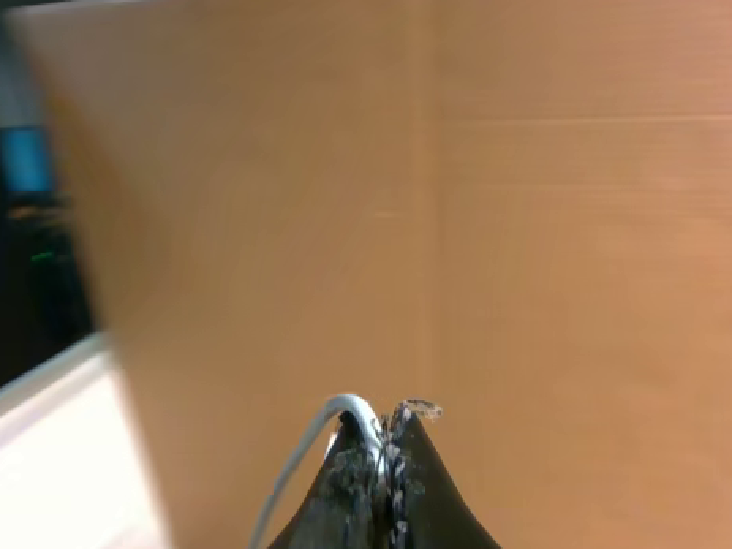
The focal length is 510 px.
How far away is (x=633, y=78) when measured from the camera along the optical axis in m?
0.257

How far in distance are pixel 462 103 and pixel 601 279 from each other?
13.1cm

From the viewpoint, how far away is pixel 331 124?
1.013 feet

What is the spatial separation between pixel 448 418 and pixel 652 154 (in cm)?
21.7

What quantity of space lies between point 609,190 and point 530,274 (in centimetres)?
6.5

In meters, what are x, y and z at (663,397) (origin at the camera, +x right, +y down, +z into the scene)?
(0.188, 0.078, 0.322)

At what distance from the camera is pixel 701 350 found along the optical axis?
303 mm

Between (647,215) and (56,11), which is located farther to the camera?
(56,11)

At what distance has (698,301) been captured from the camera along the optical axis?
0.292 m

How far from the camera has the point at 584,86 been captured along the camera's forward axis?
264 mm

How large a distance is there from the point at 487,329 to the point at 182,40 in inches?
10.43

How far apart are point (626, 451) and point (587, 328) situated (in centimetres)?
9.9

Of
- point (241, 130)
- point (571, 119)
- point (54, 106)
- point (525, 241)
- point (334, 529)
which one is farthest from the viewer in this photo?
point (54, 106)

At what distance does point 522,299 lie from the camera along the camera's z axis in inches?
12.60

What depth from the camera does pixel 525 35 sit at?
262mm

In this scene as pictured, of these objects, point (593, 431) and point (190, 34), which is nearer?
point (190, 34)

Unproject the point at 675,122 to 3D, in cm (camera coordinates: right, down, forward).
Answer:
(15.9, -7.8, 25.9)

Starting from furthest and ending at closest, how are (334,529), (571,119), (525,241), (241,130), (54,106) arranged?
(54,106) → (241,130) → (525,241) → (571,119) → (334,529)

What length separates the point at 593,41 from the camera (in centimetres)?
25.6

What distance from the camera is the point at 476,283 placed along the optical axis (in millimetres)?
324

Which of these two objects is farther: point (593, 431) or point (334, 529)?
point (593, 431)

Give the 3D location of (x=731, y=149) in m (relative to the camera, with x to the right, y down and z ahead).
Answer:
(0.187, -0.064, 0.258)

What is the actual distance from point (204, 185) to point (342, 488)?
313 mm
